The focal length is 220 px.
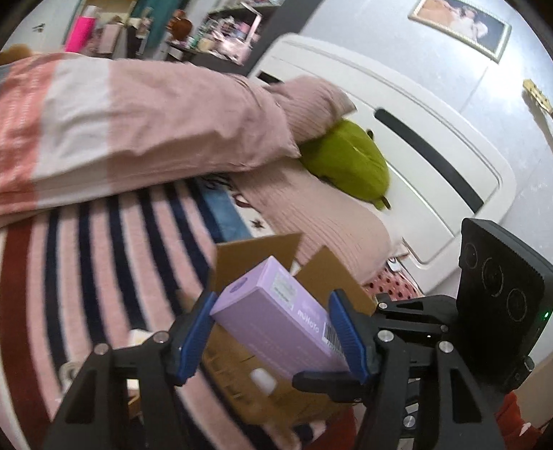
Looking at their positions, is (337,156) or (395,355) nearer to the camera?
(395,355)

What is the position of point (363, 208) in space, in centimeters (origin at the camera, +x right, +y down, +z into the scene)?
(26.6, -5.2, 63.9)

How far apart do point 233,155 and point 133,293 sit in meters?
0.37

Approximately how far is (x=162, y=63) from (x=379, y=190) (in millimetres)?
741

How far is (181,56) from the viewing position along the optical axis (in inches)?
43.87

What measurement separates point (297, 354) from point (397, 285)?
25.23 inches

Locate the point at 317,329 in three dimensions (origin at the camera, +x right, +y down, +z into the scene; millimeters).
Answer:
(20, 50, 97)

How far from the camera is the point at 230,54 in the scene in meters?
1.13

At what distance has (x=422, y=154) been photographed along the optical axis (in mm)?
633

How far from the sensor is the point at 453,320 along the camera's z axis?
0.395 feet

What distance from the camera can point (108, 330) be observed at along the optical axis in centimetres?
21.1

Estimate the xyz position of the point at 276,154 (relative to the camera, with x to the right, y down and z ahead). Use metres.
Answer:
(0.001, -0.166, 0.501)

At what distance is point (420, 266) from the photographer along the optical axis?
65.1cm

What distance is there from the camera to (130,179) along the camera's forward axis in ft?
1.17

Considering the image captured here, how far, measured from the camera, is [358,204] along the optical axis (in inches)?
25.54

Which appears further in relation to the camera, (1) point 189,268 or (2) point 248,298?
(1) point 189,268

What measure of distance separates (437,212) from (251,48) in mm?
1428

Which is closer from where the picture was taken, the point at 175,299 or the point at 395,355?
the point at 395,355

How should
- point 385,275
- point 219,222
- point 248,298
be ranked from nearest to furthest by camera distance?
point 248,298 → point 219,222 → point 385,275

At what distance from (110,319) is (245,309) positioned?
0.27 m

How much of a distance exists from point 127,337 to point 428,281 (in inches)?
33.33

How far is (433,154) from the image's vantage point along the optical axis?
0.61m

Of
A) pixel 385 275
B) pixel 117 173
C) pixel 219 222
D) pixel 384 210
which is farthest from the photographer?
pixel 384 210
